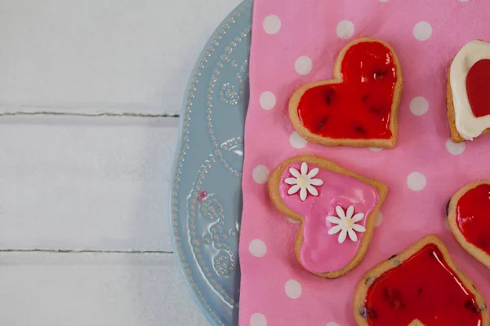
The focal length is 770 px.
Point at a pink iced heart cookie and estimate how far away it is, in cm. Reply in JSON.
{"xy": [327, 211], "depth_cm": 43.0}
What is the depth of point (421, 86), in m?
0.443
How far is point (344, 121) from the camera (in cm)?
43.4
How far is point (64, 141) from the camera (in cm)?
49.2
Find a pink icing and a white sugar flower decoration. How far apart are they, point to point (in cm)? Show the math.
Pink icing: at (322, 207), depth ~ 43.0 cm
White sugar flower decoration: at (304, 181), depth ~ 42.9 cm
Offset in the image plane ~ 1.8 cm
Depth offset = 43.0 - 42.9 = 0.1 cm
Straight-line distance = sqrt(offset in the image plane**2 + depth offset**2) = sqrt(1.8**2 + 0.1**2) = 1.8 cm
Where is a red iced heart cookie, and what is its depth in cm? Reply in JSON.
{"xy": [353, 99], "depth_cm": 43.5}
